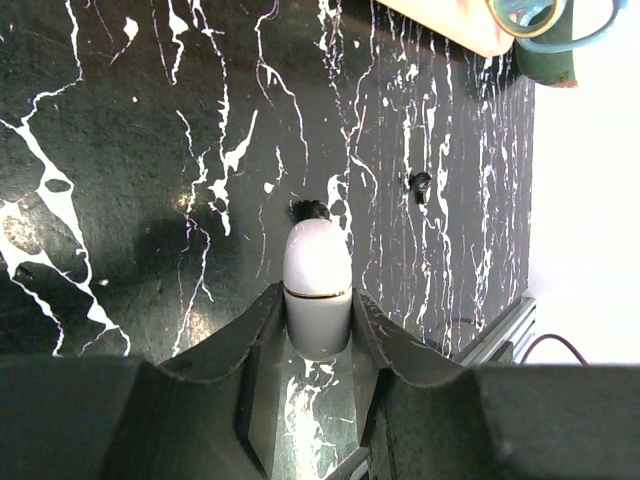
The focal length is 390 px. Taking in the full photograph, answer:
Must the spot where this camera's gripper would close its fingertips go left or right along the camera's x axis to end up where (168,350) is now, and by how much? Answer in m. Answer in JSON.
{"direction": "left", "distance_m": 0.064}

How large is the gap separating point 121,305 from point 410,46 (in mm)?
290

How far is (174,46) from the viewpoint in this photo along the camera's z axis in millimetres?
161

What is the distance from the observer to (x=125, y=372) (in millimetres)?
33

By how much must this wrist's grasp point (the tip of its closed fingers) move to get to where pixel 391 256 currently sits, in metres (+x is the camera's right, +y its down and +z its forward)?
(0.058, -0.009, 0.164)

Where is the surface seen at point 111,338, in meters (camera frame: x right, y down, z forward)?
(-0.081, 0.036, 0.149)

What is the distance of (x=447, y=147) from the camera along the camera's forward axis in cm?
38.5

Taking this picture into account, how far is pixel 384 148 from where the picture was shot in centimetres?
29.4

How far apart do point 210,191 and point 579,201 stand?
29.13 inches

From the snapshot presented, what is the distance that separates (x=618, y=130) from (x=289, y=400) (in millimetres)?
727

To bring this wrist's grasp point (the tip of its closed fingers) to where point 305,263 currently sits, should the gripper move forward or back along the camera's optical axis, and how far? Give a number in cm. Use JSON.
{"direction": "back", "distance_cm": 2.8}

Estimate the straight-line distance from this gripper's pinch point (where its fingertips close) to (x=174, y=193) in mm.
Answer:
74

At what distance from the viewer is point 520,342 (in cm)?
69.3

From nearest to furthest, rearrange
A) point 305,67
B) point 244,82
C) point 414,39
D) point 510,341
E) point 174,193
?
point 174,193, point 244,82, point 305,67, point 414,39, point 510,341

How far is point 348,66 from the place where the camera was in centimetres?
25.3

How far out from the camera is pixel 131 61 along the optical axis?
148 millimetres

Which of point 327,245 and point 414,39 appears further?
point 414,39

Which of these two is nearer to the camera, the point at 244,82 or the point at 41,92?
the point at 41,92

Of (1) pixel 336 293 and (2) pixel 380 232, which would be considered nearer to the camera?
(1) pixel 336 293

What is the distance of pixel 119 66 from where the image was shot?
145mm

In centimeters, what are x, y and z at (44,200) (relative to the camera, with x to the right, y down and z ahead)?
(-9.3, -1.4, 12.9)

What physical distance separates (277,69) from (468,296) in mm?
362

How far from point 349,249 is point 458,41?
230mm

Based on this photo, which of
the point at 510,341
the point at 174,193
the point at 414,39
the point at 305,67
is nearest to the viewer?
the point at 174,193

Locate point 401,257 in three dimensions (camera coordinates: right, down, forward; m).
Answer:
(0.067, 0.011, 0.326)

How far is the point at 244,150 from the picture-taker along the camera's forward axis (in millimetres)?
192

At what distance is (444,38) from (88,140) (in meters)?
0.342
